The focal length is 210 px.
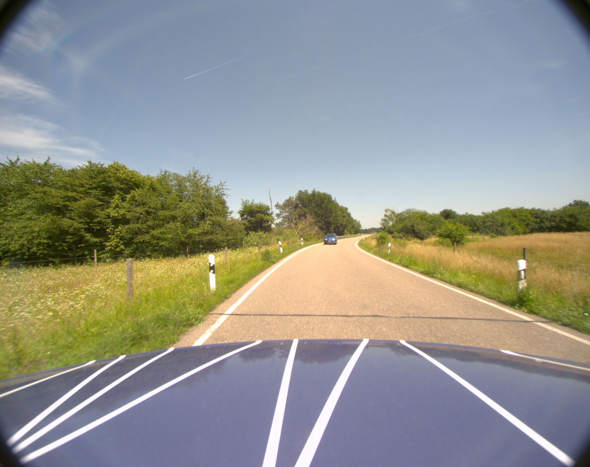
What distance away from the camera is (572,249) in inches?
645

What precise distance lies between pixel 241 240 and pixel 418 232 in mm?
38003

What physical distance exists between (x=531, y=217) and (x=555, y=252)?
65.1m

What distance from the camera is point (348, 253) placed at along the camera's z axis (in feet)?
51.1

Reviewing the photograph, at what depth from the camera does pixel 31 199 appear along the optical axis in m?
17.7

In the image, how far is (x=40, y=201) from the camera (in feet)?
55.9

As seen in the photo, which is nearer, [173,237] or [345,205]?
[173,237]

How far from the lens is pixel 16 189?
63.5 ft

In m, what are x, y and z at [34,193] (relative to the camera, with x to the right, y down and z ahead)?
(-22.36, -3.60, 17.72)

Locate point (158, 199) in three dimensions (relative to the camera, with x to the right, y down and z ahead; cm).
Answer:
(-1397, -366, 2107)

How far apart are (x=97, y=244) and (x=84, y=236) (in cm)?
136

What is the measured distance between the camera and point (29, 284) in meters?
10.9

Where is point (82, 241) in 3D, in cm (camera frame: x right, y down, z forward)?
(-1931, 49, 1872)

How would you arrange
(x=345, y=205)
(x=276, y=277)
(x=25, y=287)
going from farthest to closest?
1. (x=345, y=205)
2. (x=25, y=287)
3. (x=276, y=277)

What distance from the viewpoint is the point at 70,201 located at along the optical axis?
59.3 ft

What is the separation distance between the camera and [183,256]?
21765mm

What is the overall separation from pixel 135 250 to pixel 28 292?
11462 millimetres

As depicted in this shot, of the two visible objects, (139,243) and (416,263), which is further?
(139,243)

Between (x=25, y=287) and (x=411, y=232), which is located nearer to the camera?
(x=25, y=287)

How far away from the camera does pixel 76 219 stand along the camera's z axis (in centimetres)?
1925

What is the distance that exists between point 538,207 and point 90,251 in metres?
101

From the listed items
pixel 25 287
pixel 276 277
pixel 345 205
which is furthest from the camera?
pixel 345 205

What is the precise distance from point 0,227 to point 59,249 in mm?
4192
